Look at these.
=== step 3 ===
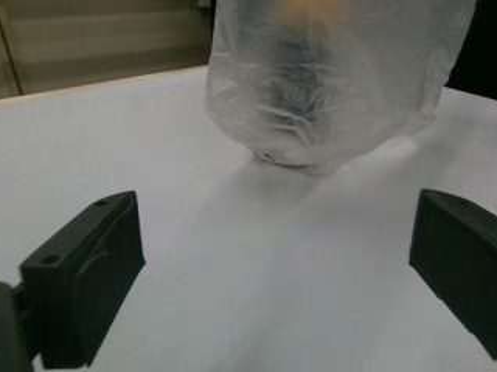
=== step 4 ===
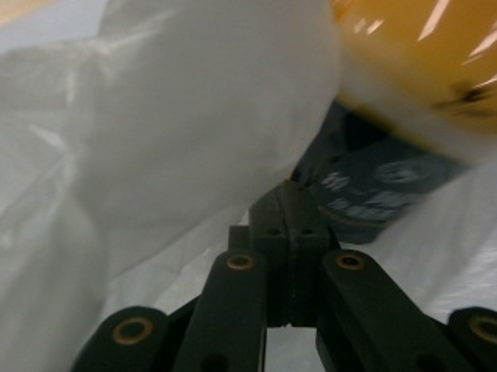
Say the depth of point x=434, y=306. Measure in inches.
7.5 inches
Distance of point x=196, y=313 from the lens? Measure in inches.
2.3 inches
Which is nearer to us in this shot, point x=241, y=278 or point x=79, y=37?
point x=241, y=278
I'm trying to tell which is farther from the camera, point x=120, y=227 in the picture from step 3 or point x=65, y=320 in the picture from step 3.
point x=120, y=227 in the picture from step 3
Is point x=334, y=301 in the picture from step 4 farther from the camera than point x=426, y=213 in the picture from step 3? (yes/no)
no
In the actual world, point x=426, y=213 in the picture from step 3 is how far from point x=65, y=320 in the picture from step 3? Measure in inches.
3.6 inches
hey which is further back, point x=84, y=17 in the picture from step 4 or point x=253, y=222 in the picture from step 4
point x=84, y=17 in the picture from step 4
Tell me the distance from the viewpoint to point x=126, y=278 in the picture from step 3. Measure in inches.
3.4 inches
